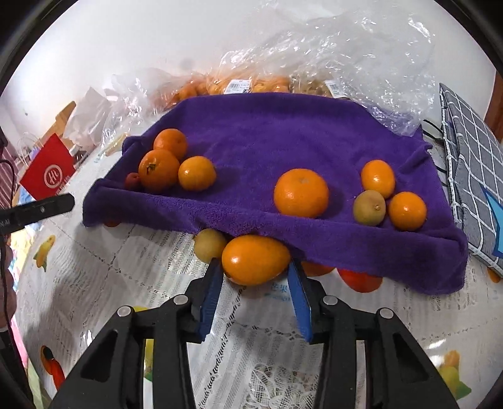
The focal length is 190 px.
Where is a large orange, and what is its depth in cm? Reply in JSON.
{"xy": [301, 193], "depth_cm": 12.7}
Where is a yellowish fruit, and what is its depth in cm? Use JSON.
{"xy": [209, 244], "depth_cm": 12.4}
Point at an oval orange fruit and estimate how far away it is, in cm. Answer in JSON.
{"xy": [255, 259], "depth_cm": 10.9}
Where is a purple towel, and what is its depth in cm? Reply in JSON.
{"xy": [283, 132], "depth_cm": 22.0}
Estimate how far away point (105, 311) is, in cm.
11.4
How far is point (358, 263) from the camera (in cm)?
11.1
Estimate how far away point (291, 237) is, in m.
0.11
